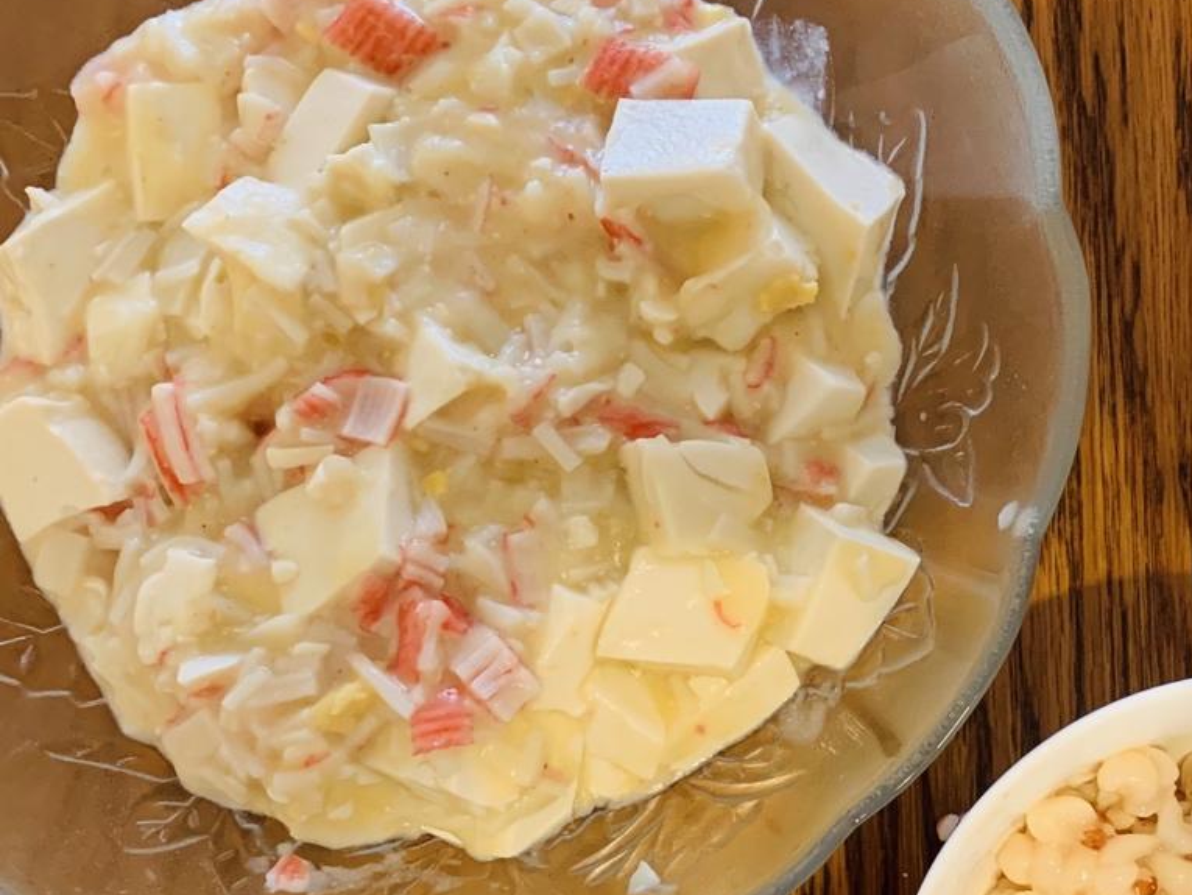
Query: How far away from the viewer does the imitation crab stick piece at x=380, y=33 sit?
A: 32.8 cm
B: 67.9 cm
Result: A
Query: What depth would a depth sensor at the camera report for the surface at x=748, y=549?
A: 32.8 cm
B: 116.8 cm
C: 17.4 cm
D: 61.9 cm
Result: A
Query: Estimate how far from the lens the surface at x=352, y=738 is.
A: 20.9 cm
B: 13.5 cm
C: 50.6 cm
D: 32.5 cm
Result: D
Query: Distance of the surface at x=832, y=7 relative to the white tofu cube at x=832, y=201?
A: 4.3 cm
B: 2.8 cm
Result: A
